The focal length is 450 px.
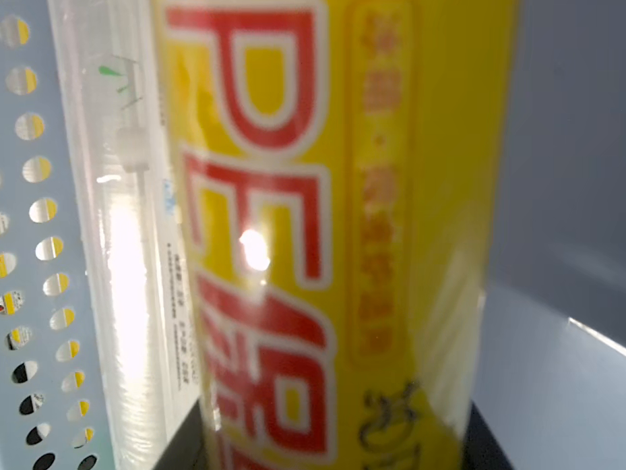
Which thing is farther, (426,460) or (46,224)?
(46,224)

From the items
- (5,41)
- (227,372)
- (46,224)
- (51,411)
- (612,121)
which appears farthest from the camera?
(51,411)

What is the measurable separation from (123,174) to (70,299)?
0.203ft

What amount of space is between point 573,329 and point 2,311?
0.581 ft

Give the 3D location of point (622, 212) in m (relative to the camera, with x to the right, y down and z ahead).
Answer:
(0.065, -0.005, 0.093)

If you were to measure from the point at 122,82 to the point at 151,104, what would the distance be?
0.01m

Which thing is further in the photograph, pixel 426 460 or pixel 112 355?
pixel 112 355

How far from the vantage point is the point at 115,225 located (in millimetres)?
152

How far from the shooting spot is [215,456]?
66 millimetres

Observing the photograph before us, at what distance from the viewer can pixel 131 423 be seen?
0.601 feet

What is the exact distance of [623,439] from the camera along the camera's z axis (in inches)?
4.36

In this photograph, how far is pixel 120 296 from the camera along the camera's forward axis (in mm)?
163

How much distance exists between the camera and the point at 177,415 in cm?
17.3

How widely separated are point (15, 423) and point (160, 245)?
9.1cm

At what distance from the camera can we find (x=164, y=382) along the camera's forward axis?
0.17 m

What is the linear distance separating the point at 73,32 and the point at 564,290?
0.15 m

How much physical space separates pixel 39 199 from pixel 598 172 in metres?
0.17

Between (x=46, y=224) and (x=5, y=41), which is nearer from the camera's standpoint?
(x=5, y=41)

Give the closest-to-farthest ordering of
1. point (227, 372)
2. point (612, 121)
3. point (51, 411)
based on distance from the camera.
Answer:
1. point (227, 372)
2. point (612, 121)
3. point (51, 411)

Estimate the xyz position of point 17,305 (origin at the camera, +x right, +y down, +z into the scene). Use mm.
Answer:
(-103, 22, 168)

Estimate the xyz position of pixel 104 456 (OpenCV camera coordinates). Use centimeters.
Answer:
(-8.8, 8.5, 21.1)

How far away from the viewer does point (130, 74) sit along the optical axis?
129 millimetres

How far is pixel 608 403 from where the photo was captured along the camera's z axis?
11.0 cm
